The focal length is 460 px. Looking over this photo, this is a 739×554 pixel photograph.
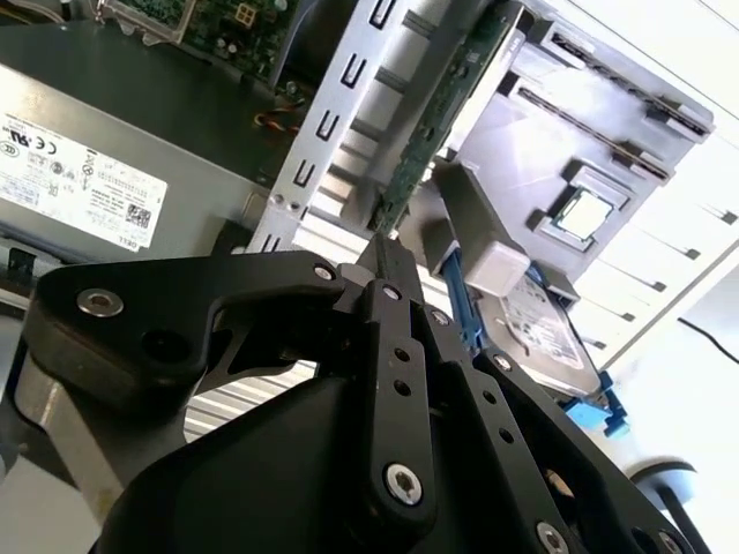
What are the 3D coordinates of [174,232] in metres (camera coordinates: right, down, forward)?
(-0.092, -0.021, 0.217)

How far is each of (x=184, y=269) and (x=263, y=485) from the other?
0.150 feet

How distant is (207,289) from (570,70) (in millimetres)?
322

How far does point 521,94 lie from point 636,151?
105 millimetres

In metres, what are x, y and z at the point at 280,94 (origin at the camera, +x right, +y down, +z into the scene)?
(-0.063, -0.129, 0.323)

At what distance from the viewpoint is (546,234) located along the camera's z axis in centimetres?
37.7

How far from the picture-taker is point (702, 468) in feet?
6.261

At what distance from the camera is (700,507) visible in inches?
80.80

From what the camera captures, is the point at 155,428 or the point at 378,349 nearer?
the point at 155,428

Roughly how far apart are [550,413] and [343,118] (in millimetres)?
127

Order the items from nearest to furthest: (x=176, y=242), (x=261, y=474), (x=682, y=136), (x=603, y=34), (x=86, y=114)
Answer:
(x=261, y=474)
(x=86, y=114)
(x=176, y=242)
(x=603, y=34)
(x=682, y=136)

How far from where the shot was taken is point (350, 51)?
0.531 feet

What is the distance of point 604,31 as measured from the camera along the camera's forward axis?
1.015 ft

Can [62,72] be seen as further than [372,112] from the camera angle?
No

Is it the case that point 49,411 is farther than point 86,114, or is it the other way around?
point 86,114

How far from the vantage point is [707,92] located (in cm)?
33.2

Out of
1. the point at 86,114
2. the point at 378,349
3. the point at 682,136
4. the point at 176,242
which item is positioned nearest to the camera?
the point at 378,349

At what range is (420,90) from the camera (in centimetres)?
32.7

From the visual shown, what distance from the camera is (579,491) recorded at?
0.089m

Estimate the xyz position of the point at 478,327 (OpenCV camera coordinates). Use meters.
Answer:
(0.068, 0.032, 0.282)

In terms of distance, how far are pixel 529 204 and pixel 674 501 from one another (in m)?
2.307

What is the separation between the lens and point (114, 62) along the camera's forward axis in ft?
0.767

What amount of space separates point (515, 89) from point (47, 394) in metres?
0.311
